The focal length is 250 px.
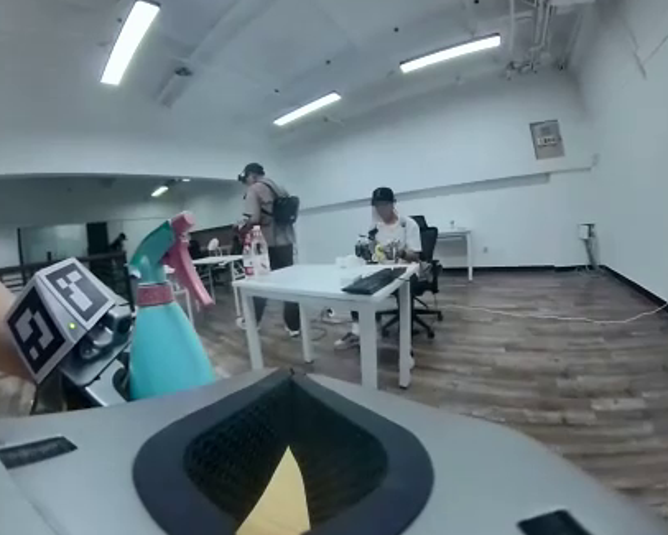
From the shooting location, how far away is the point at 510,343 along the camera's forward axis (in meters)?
1.920

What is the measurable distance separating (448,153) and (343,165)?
7.177 feet

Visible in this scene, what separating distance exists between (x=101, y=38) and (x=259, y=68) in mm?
2376

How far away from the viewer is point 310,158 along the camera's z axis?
5.577 m

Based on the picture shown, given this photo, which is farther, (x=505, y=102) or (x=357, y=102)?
(x=357, y=102)

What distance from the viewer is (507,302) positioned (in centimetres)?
278.4

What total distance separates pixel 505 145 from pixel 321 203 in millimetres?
3911

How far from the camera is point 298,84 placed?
3.660 m

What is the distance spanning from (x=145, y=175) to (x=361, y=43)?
159.33 inches

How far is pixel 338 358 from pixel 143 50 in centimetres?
449.1

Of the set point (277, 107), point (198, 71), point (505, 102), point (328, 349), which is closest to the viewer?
point (328, 349)

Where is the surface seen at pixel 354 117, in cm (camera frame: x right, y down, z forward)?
(52.3, -317.4, 477.1)

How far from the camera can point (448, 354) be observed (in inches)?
76.73

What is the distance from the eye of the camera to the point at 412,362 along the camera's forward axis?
183.5 cm

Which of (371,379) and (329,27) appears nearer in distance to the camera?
(371,379)

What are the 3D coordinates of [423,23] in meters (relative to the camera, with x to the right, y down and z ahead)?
(1.384, -3.247, 2.440)

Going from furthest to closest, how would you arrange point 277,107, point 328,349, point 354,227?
point 354,227 > point 277,107 > point 328,349

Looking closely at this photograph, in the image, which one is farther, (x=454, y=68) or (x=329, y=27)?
(x=454, y=68)

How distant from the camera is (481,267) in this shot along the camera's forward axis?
4.320m

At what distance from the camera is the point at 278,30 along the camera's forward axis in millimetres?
2372

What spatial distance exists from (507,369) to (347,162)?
470.9cm

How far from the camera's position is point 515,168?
3599mm

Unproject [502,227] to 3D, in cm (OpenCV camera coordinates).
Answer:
(295.1, -61.5, 397.5)
